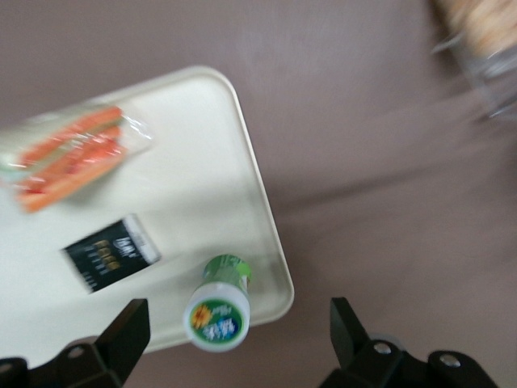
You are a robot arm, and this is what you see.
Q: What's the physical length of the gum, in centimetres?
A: 9.3
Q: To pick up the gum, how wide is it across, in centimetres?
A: 4.9
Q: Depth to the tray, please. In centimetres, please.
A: 31.4
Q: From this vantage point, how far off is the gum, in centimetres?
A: 25.0
